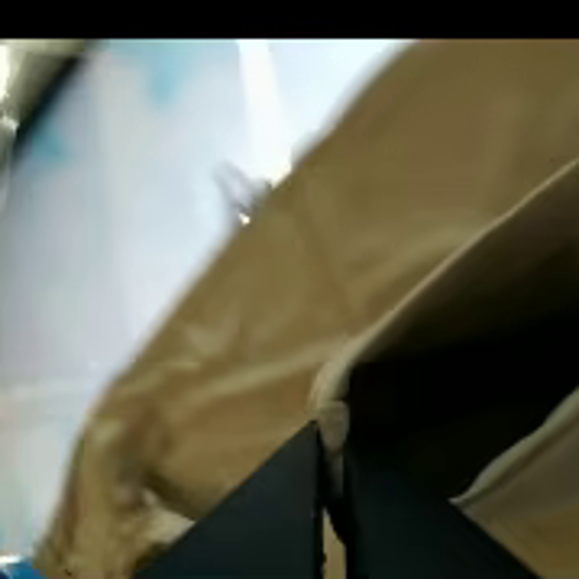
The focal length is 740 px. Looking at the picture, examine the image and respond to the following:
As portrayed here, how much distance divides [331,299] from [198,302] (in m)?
0.14

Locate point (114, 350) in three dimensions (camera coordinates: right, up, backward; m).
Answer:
(-0.179, -0.063, -0.747)

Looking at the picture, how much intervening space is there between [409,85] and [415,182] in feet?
0.18

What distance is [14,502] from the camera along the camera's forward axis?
0.97 metres

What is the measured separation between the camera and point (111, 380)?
27.83 inches

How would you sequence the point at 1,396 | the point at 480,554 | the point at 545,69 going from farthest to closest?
the point at 1,396, the point at 545,69, the point at 480,554

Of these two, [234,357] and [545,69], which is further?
[234,357]

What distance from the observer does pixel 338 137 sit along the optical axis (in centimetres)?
47.4

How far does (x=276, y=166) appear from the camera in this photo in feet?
1.83

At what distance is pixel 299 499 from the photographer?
12.1 centimetres

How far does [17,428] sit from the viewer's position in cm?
95.5

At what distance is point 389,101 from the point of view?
44.5 centimetres

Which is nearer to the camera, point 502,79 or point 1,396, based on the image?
point 502,79

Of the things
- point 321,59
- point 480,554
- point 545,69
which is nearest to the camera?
point 480,554

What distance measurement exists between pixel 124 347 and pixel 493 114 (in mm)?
452

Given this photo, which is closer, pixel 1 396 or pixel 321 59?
pixel 321 59

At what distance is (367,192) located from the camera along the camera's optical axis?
0.46 meters

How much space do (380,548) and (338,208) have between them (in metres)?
0.38

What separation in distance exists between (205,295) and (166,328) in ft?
0.21

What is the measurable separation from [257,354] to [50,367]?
41.5 cm

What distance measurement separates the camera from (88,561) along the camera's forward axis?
0.76 m

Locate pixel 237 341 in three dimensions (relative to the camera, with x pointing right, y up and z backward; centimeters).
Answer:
(-4.0, -4.0, -56.6)

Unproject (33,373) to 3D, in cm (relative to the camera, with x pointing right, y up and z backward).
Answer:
(-32.2, -10.6, -91.4)
